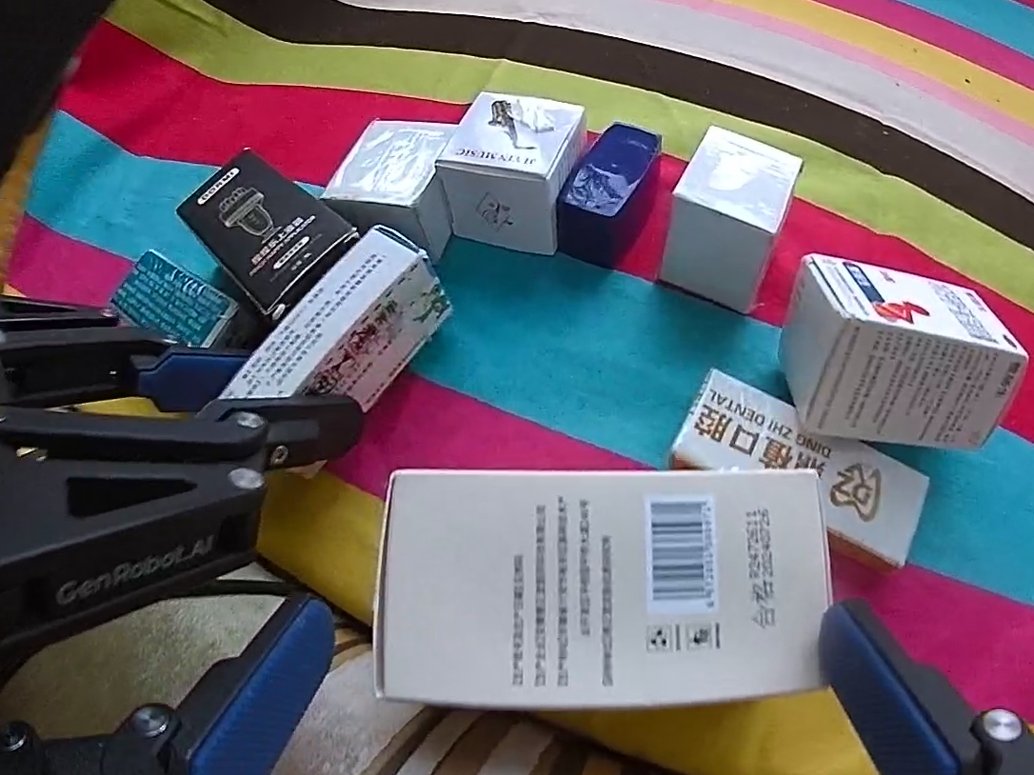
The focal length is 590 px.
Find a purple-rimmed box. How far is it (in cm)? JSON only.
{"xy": [608, 192], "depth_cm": 18.3}
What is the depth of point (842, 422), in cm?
15.5
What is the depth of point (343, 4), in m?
0.284
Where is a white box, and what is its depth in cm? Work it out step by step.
Position in the image: (524, 588)
Edge pixels: (601, 707), (602, 472)
Span in the image = √((602 − 601)² + (707 − 472)²) = 235 px
Physical span ≈ 4.9 cm
Distance from the camera = focal length × physical span / span in the image = 590 × 4.9 / 235 = 12.3 cm
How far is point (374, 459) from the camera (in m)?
0.179
